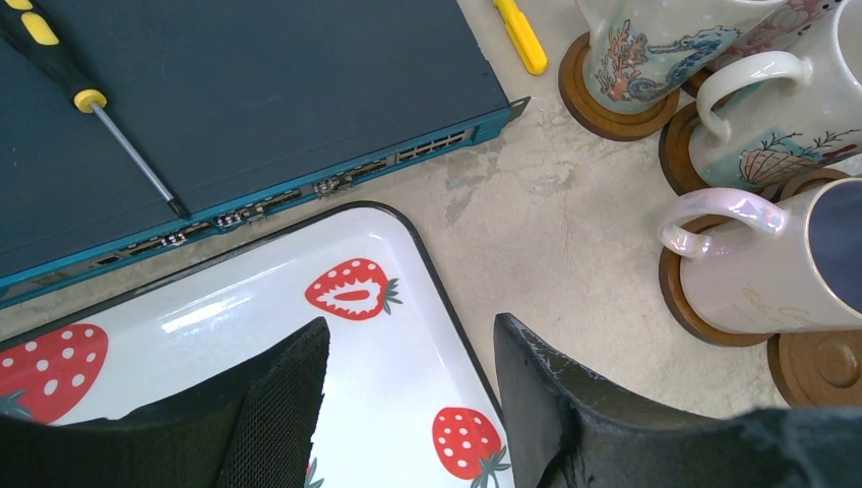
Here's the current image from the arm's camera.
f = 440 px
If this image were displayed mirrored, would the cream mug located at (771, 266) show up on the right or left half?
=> left
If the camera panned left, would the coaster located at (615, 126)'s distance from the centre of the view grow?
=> yes
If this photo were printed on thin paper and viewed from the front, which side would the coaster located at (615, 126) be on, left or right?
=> right
